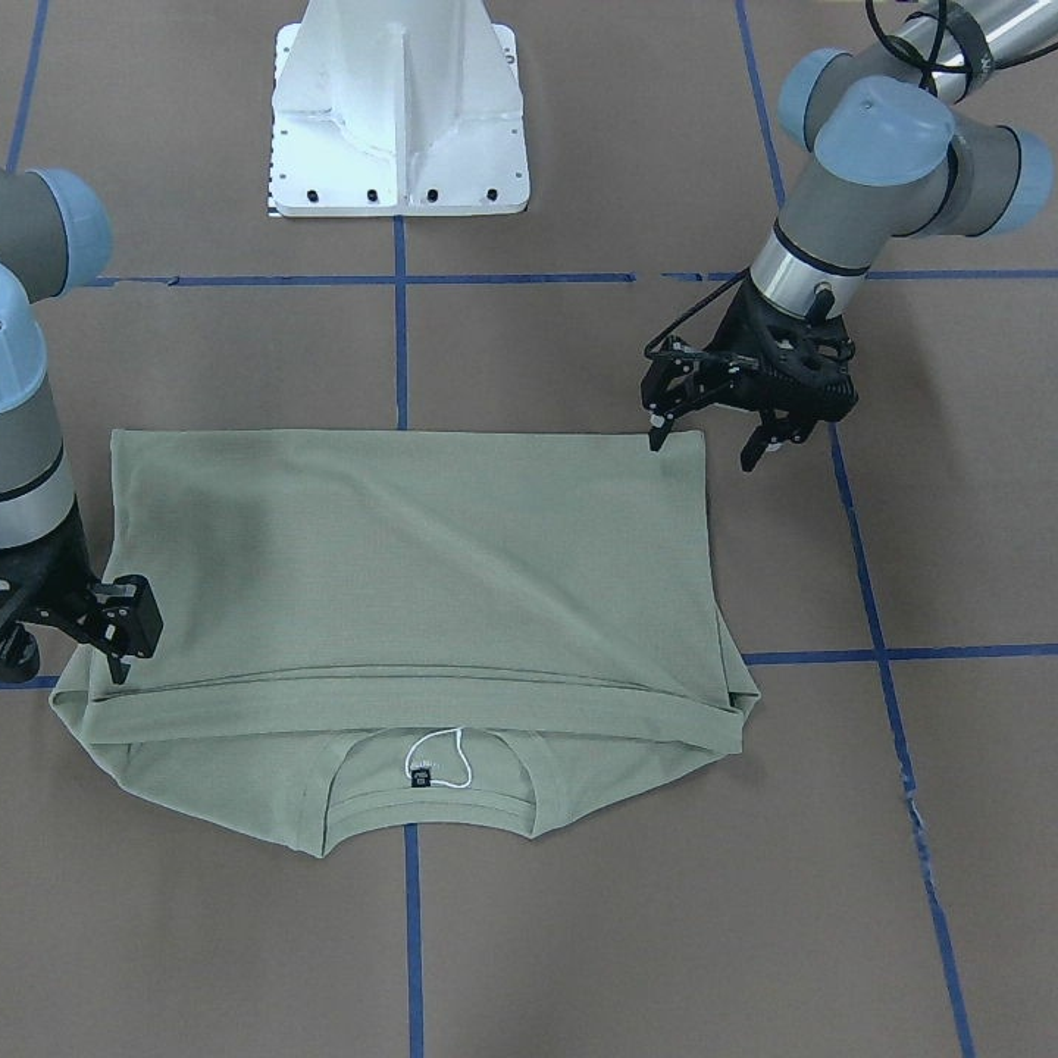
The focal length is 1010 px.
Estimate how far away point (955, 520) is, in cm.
91.8
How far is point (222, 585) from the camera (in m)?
0.84
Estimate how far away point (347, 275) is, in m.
1.00
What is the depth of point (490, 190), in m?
1.03
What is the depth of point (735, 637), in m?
0.85
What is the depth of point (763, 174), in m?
1.08
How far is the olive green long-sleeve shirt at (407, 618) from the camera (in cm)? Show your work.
Endpoints: (407, 431), (407, 805)
Physical span ≈ 32.7 cm
Span in pixels = 805 - 431 = 374 px
Distance from the camera = focal length · physical span / span in pixels = 1010 · 32.7 / 374 = 88.3 cm
